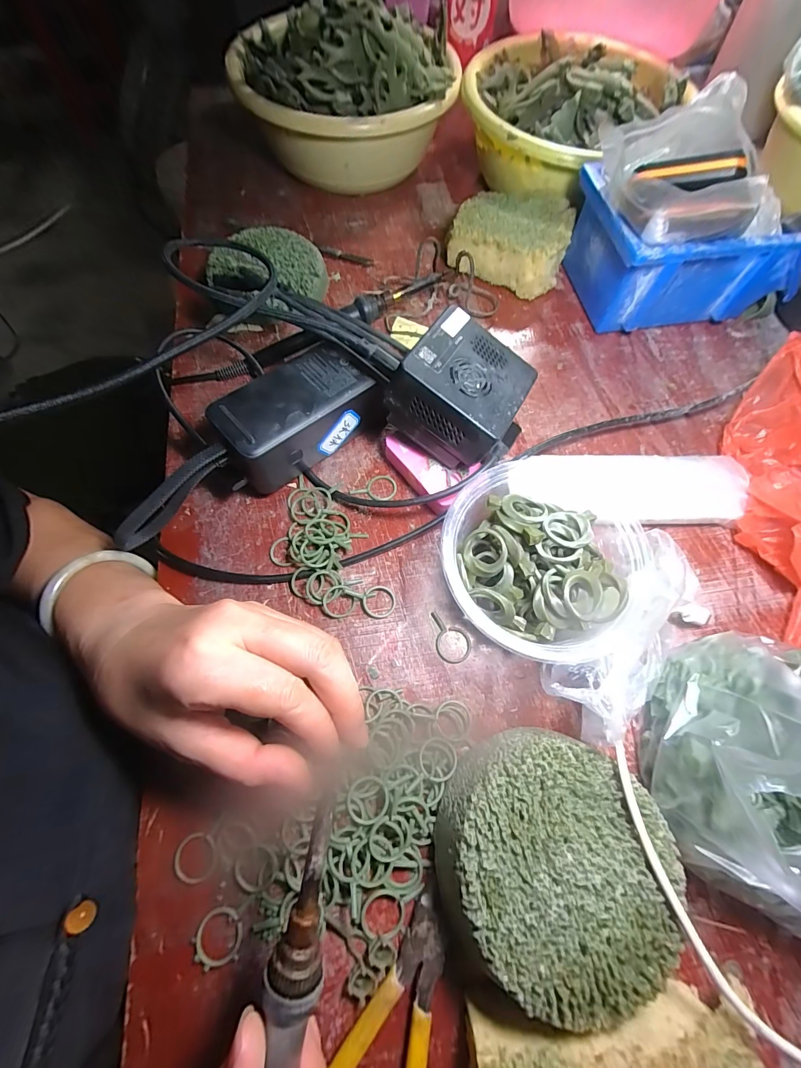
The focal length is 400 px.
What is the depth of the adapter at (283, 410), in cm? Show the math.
Edges: (236, 467), (372, 377)
True size ≈ 11.7 cm
Size in pixels = sqrt((372 - 236)^2 + (467 - 377)^2) = 163 px
Distance from the camera = focal length * true size / size in pixels = 400 * 11.7 / 163 = 28.7 cm
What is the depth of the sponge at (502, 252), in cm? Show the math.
Edges: (446, 243), (569, 243)
True size ≈ 11.9 cm
Size in pixels = 569 - 446 = 123 px
Distance from the camera = focal length * true size / size in pixels = 400 * 11.9 / 123 = 38.7 cm
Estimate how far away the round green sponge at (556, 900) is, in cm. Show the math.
Edges: (492, 738), (608, 1032)
True size ≈ 15.7 cm
Size in pixels = sqrt((608 - 492)^2 + (1032 - 738)^2) = 316 px
Distance from the camera = focal length * true size / size in pixels = 400 * 15.7 / 316 = 19.9 cm
